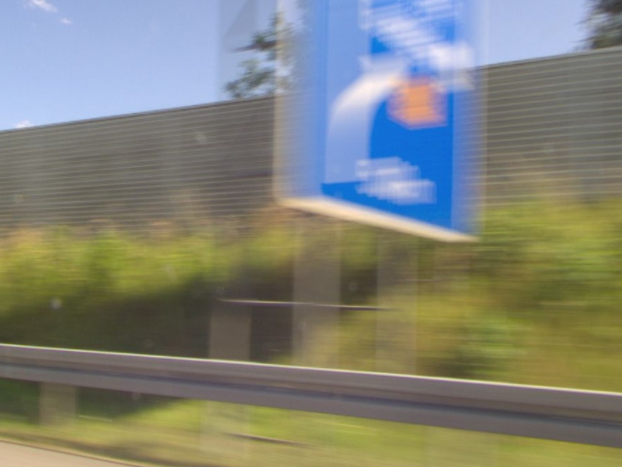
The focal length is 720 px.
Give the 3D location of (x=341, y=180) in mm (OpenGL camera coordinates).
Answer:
(287, 485, -7030)

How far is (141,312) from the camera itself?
11.7 metres

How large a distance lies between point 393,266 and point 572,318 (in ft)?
8.90

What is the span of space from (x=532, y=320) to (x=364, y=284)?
8.89ft

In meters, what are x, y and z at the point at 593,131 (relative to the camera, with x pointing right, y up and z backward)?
(4.31, 1.49, -11.29)

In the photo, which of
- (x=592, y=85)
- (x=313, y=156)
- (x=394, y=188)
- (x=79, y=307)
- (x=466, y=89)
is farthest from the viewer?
(x=79, y=307)

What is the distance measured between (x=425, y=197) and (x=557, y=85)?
4.00 metres

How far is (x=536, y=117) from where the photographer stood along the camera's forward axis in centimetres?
1169

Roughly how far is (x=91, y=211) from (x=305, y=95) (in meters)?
10.6

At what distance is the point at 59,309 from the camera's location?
12.3 meters

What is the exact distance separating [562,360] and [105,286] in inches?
303

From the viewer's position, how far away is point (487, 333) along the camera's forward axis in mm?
8530

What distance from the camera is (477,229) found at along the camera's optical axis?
37.0 feet

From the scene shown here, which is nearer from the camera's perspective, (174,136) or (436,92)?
(436,92)

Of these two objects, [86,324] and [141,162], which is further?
[141,162]

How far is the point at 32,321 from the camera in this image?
492 inches

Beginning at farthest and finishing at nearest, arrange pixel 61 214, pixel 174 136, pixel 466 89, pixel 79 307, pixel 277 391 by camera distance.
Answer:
pixel 61 214 > pixel 174 136 > pixel 79 307 > pixel 466 89 > pixel 277 391

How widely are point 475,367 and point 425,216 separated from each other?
1871 mm

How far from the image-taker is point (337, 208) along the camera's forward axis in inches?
275

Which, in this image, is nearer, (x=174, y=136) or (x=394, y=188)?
(x=394, y=188)

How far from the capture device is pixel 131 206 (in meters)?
15.4

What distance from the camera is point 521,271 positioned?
387 inches

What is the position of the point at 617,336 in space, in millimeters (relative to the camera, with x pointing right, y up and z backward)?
(3358, -1091, -8045)
